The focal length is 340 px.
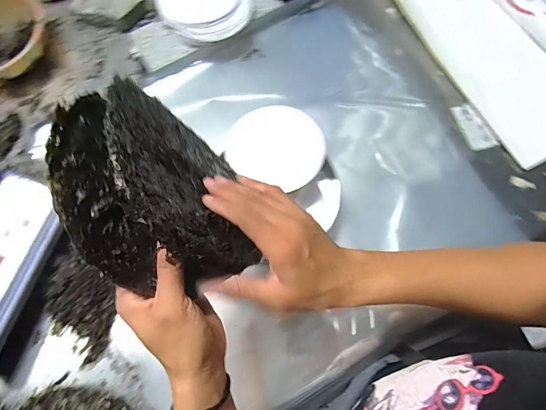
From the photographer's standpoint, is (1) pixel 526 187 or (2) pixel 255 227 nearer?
(2) pixel 255 227

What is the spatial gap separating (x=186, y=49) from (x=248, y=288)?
0.479m

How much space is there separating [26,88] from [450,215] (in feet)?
2.498

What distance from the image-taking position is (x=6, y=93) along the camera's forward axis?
0.630 metres

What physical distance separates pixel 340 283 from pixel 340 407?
24.9cm

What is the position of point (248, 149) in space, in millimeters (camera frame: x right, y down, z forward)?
(-37, -81, 507)

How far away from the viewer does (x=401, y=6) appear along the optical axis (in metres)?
0.623

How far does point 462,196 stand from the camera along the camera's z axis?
0.479 m

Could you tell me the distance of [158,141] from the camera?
0.309 m

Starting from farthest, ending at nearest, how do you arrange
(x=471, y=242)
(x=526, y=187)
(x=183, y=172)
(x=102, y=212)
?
(x=526, y=187)
(x=471, y=242)
(x=183, y=172)
(x=102, y=212)

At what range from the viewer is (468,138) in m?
0.555

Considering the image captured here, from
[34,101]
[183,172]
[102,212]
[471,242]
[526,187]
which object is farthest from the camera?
[34,101]

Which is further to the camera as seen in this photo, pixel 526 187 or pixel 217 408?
pixel 526 187

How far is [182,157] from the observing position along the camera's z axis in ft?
1.059

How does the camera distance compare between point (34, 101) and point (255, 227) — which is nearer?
point (255, 227)

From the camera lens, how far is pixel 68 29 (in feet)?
2.161

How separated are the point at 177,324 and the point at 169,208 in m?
0.088

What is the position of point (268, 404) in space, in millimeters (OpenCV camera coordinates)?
(-7, 325, 561)

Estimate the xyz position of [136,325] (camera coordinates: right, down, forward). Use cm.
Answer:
(-10.6, 9.4, 26.6)

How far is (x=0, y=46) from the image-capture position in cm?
63.6

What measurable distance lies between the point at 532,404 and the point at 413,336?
27.6 centimetres

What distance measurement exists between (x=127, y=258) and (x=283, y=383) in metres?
0.417

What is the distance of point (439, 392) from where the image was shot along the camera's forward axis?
0.276 metres
